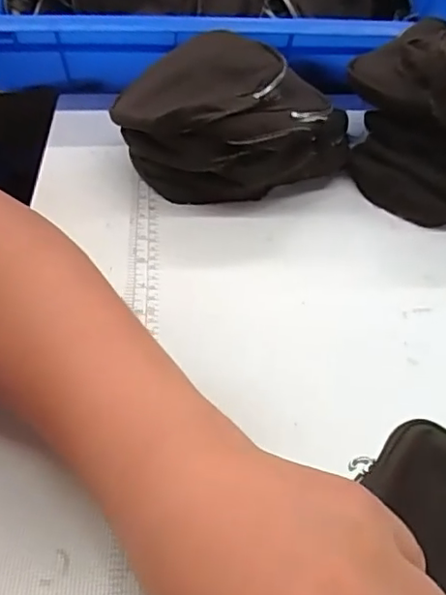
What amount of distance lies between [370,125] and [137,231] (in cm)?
24.2

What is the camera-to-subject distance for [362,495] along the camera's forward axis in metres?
0.217

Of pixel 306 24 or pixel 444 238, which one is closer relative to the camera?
pixel 444 238

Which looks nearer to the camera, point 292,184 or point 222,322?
point 222,322

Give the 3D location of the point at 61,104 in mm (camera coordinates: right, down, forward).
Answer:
(-162, -195, 564)

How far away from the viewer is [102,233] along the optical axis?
16.86 inches

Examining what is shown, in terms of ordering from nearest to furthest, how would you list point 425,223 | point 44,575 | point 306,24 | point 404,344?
point 44,575
point 404,344
point 425,223
point 306,24

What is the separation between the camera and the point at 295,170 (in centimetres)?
46.0

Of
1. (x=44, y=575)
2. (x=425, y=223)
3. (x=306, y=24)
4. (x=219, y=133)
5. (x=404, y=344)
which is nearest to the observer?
(x=44, y=575)

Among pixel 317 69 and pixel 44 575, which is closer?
pixel 44 575

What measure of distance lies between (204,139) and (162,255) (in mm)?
91

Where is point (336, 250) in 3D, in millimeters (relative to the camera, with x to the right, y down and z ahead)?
(86, -37, 429)

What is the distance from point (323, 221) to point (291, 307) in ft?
0.293

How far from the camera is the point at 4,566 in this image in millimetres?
276

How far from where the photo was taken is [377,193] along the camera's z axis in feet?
1.539

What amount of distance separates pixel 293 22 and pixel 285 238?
0.236 metres

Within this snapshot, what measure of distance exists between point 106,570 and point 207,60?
0.388m

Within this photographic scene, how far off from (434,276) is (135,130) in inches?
10.01

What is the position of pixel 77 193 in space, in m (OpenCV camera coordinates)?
(-0.119, -0.088, 0.467)

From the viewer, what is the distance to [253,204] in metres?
0.465

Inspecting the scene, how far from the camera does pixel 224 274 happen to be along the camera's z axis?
1.353 ft

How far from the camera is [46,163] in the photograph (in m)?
0.493

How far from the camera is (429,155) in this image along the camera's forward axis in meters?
0.467
